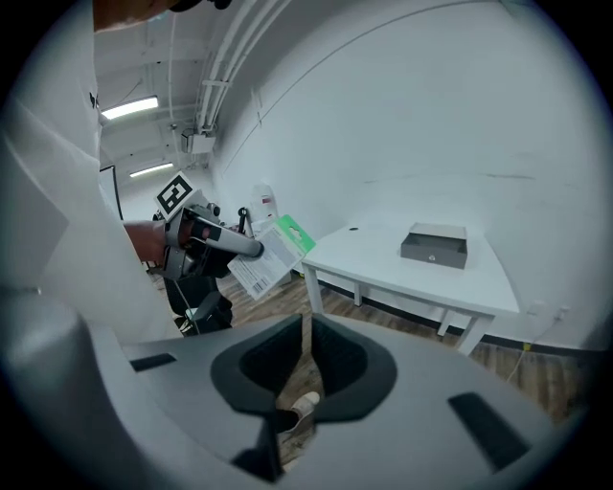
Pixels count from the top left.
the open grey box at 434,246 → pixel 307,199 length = 108.4 cm
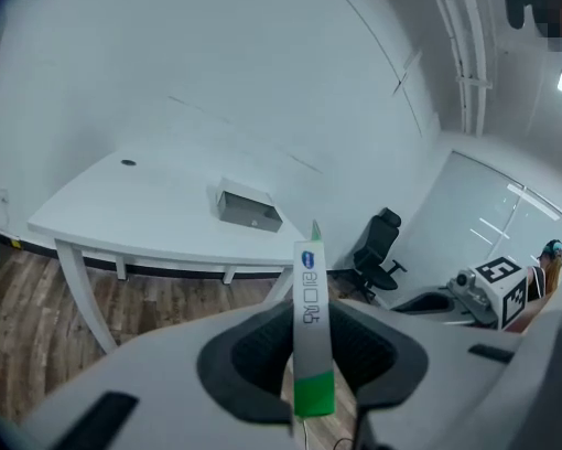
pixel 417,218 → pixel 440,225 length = 31.9 cm
